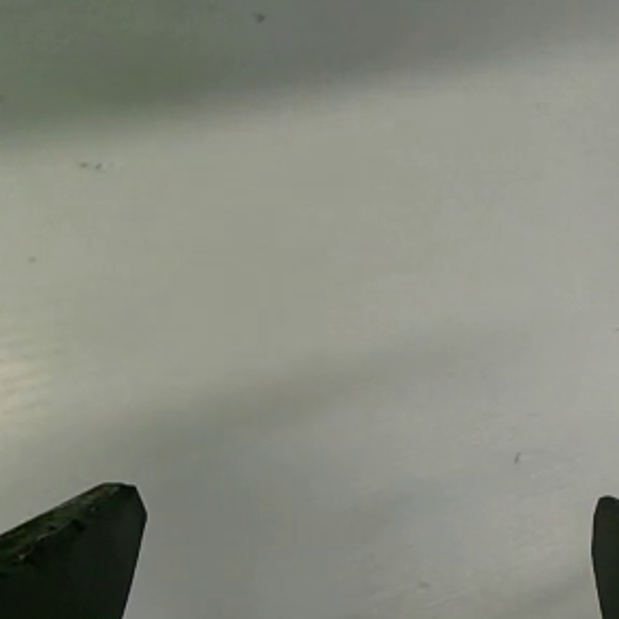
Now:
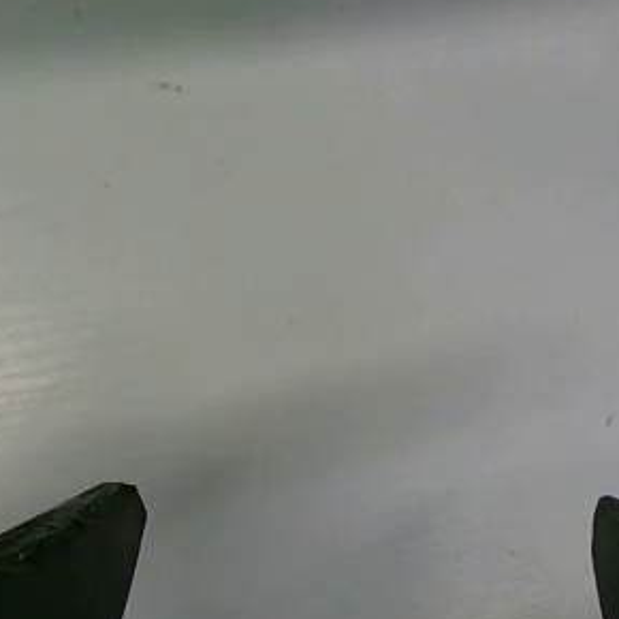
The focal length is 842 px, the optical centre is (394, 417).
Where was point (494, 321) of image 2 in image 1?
[404, 370]
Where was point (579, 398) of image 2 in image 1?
[488, 438]
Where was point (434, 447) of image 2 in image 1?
[348, 489]
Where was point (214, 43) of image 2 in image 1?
[133, 123]
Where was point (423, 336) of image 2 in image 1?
[337, 387]
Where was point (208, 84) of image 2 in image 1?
[127, 161]
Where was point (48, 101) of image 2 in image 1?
out of view
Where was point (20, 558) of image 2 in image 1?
on the gripper
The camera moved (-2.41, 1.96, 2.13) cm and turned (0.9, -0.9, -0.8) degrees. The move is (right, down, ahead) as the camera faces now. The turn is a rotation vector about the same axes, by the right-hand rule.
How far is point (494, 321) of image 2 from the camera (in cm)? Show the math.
Same point in image 1: (404, 370)
Lens distortion: small
Corrected for the turn = (404, 370) rotated by (-0.9, 0.9, 0.8) degrees = (418, 383)
Parallax in x = 418 - 494 = -76 px
Pixels from centre = 418 - 394 = 24 px
Depth = (focal length · move right - pixels from centre · move ahead) / parallax = (842 · (-2.41) - 24 · 2.13) / (-76) = (-2029.22 - 51.12) / (-76) = -2080.34 / (-76) = 27.4 cm
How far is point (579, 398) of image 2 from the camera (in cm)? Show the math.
Same point in image 1: (488, 438)
Lens distortion: small
Corrected for the turn = (488, 438) rotated by (-0.9, 0.9, 0.8) degrees = (501, 453)
Parallax in x = 501 - 579 = -78 px
Pixels from centre = 501 - 394 = 107 px
Depth = (focal length · move right - pixels from centre · move ahead) / parallax = (842 · (-2.41) - 107 · 2.13) / (-78) = (-2029.22 - 227.91) / (-78) = -2257.13 / (-78) = 28.9 cm
